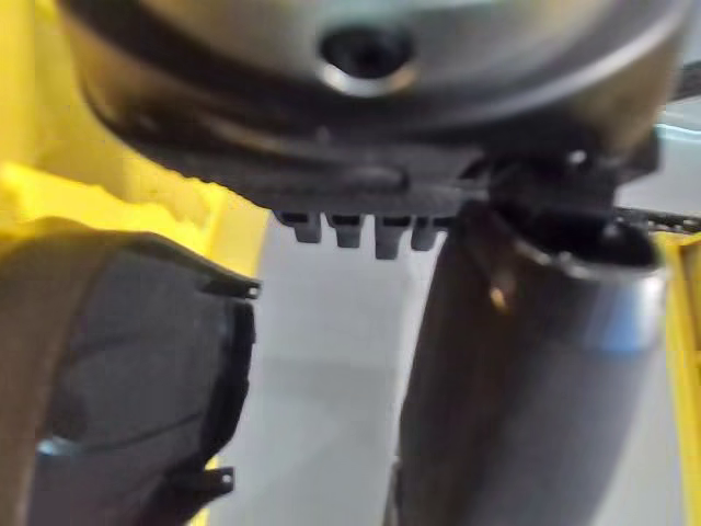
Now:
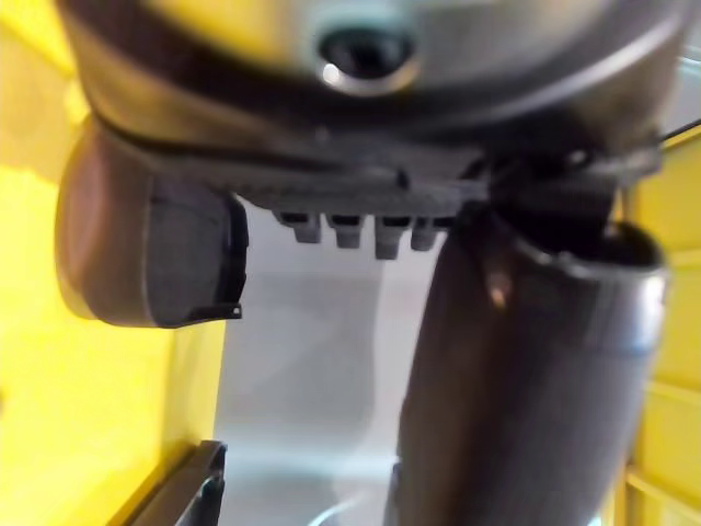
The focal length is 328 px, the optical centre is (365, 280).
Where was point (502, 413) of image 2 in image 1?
on the gripper
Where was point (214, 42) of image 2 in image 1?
moved
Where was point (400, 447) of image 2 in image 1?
on the gripper
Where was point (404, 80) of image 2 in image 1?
moved
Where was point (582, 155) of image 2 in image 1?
on the gripper
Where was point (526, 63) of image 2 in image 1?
moved
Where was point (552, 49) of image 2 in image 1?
moved
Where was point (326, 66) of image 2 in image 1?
moved
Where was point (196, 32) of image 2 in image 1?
moved
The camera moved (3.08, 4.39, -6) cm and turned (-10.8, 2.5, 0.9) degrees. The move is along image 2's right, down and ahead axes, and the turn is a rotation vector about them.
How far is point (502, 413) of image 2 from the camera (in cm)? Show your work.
In image 1: it moves with the camera, so can't triangulate
Estimated depth ≈ 5.2 cm
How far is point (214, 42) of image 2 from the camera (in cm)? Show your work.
In image 1: it moved, so can't triangulate
Estimated depth ≈ 4.3 cm
